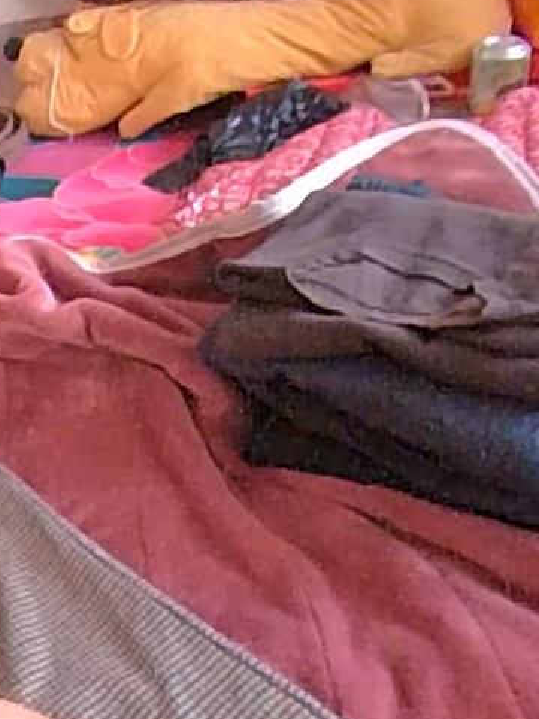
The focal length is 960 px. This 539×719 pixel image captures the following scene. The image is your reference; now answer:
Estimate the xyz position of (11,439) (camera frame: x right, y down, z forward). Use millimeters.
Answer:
(-198, 61, 721)

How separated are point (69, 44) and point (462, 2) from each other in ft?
1.70

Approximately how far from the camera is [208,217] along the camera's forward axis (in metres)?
0.87

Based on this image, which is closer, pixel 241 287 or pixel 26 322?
pixel 241 287

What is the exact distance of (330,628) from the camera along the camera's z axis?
0.56 meters

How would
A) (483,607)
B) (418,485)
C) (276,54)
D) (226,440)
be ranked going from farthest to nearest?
(276,54) > (226,440) > (418,485) > (483,607)

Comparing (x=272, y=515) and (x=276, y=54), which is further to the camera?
(x=276, y=54)

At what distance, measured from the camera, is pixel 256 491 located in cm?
67.0

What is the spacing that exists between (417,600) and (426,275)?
0.22 meters

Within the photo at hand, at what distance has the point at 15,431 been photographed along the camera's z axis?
72.8 centimetres

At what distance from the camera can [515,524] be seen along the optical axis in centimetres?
61.3

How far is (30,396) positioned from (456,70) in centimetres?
74.5

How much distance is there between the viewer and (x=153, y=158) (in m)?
1.23

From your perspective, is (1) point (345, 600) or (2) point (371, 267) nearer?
(1) point (345, 600)

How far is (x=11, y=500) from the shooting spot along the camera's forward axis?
0.65 m

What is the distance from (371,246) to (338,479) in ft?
0.54

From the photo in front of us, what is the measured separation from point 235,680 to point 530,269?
13.04 inches

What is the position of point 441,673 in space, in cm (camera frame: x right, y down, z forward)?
(9.1, 17.0, 53.6)

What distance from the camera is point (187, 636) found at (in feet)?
1.79

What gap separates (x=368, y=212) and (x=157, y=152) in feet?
1.90

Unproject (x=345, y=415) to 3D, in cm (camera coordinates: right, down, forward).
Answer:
(4.9, 3.7, 64.1)

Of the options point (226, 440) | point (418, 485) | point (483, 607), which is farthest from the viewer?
point (226, 440)

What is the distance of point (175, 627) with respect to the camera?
1.809ft
